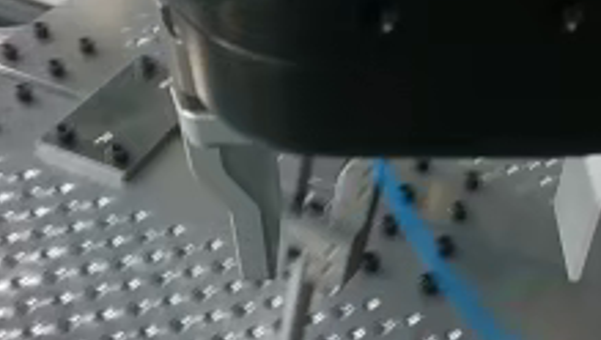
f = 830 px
Would you say the spot at (x=286, y=239) or the spot at (x=130, y=42) is farther from the camera?
a) the spot at (x=130, y=42) b) the spot at (x=286, y=239)
Answer: a
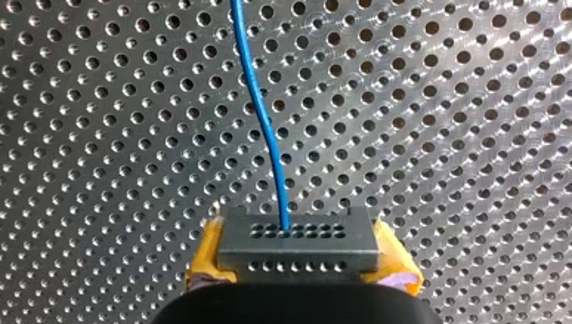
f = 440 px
Would you say the spot at (x=442, y=216) or the spot at (x=506, y=25) is farther from the camera?
a) the spot at (x=506, y=25) b) the spot at (x=442, y=216)
Answer: b
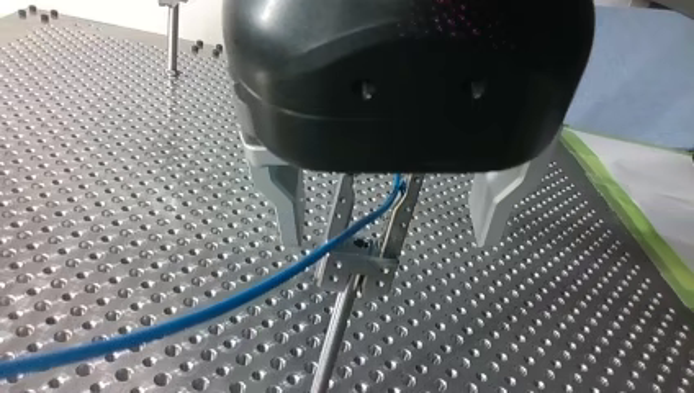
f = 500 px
Would you say the clip at (x=360, y=264) or the spot at (x=267, y=262) is farther from the camera?
a) the clip at (x=360, y=264) b) the spot at (x=267, y=262)
Answer: b
